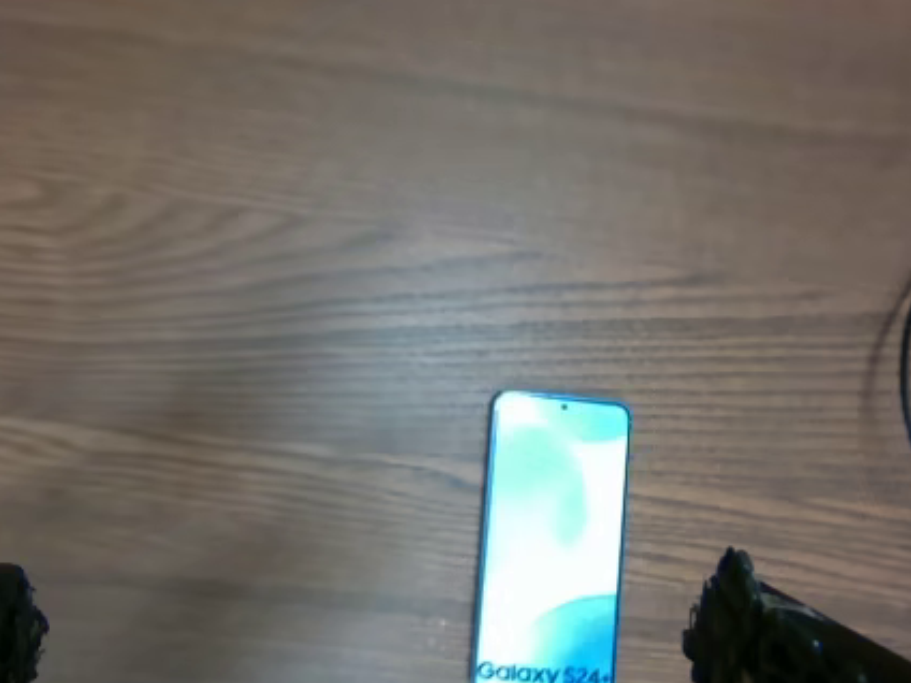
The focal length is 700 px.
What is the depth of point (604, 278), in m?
0.389
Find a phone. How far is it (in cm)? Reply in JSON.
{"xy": [559, 434], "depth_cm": 37.0}
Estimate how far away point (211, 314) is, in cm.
36.7
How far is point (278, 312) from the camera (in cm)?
37.0
